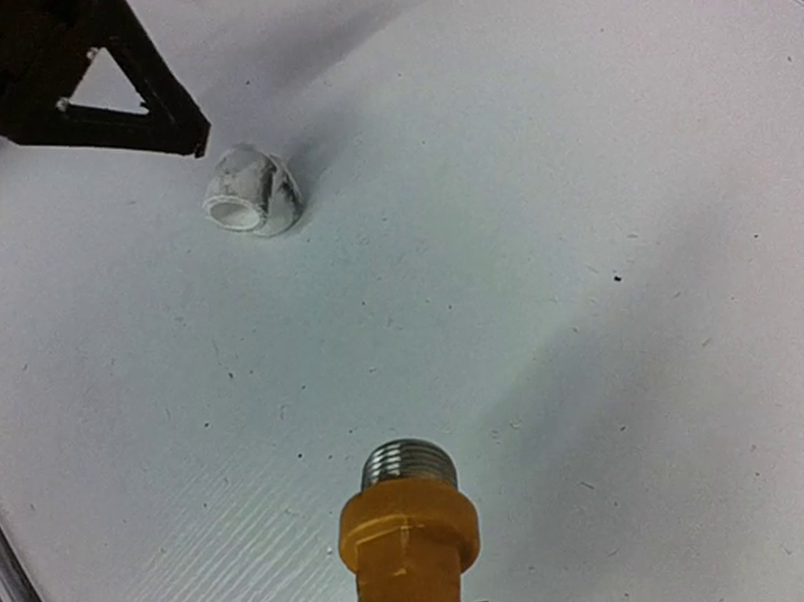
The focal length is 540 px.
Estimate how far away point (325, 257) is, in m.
0.280
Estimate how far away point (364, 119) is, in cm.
30.8
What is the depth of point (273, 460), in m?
0.249
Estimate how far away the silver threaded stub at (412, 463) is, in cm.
10.0
